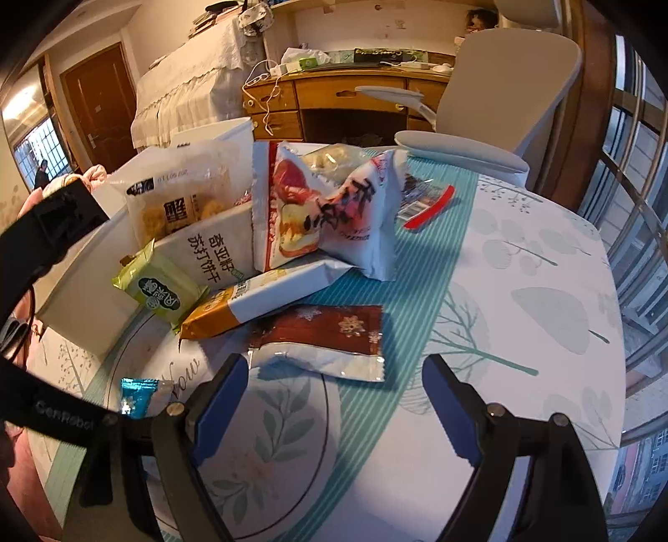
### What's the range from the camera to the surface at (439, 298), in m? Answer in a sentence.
The distance from the camera to the surface at (439, 298) is 0.173 m.

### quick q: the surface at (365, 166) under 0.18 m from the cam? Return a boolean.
true

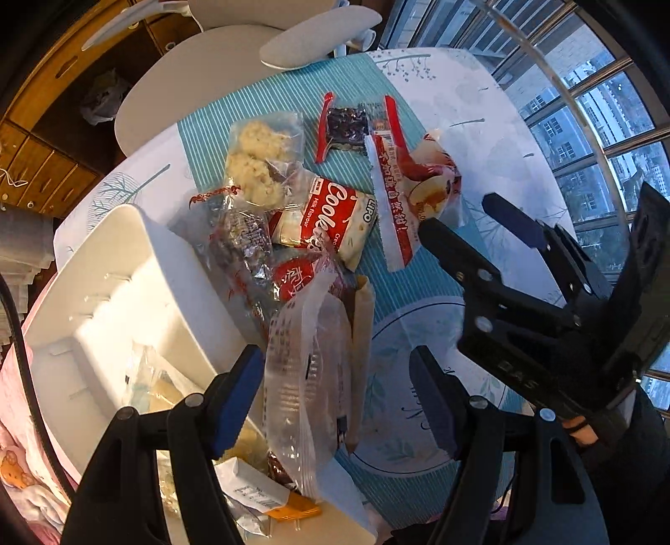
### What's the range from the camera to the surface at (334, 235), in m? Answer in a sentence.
The distance from the camera to the surface at (334, 235) is 0.199 m.

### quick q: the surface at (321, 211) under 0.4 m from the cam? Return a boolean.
true

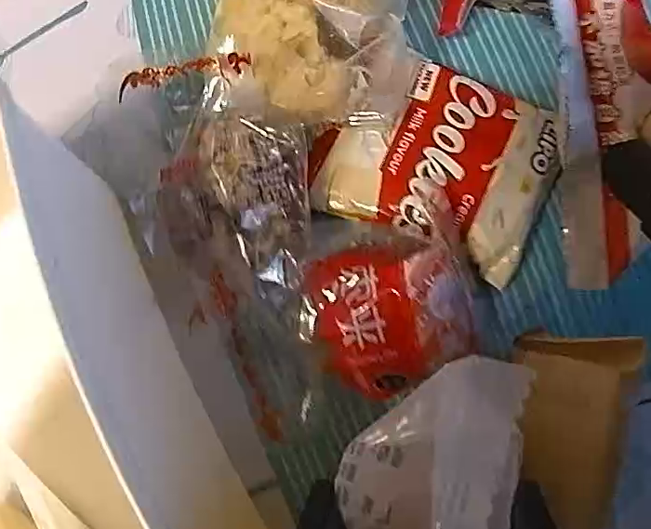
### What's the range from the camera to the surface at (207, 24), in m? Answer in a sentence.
The distance from the camera to the surface at (207, 24) is 0.209 m.

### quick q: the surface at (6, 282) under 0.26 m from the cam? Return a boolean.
true

